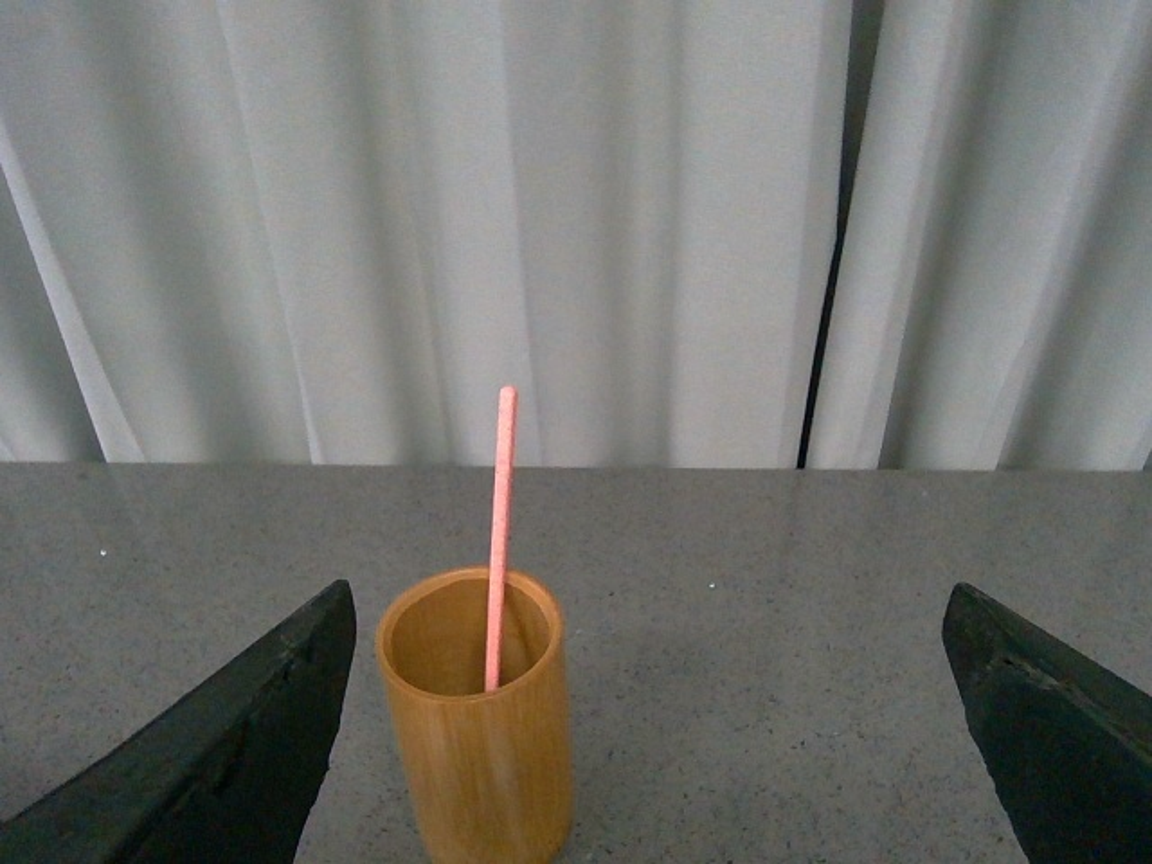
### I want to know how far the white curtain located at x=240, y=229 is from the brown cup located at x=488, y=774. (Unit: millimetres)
514 millimeters

